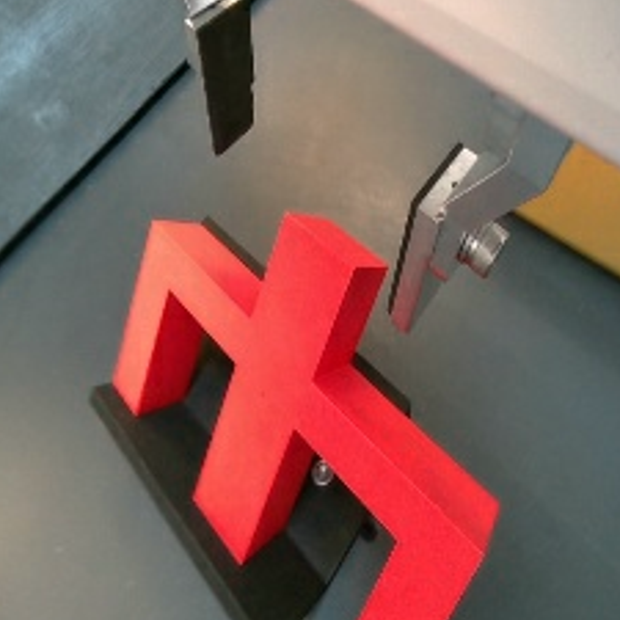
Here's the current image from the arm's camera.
How far does the camera sit from the spot at (161, 186), in centimetres? No need to be exact. Answer: It's about 29 centimeters away.
What's farther from the viewpoint: the spot at (249, 271) or the spot at (483, 298)? Answer: The spot at (483, 298) sits farther back.
please estimate depth for the spot at (298, 64)
I need it in centimetres. No need to be exact. Answer: Close to 32 centimeters.
Checking: how far is the spot at (326, 285) from the spot at (483, 298), in centimetres? No need to be exact. Answer: About 12 centimeters, straight-line.
I want the depth gap: how far behind the spot at (326, 285) is the spot at (95, 533), in centimetres? No need to be exact. Answer: Roughly 7 centimeters farther from the camera.
Let me know the depth of the spot at (527, 354). I need it in centimetres. No need to be exact. Answer: About 22 centimeters from the camera.
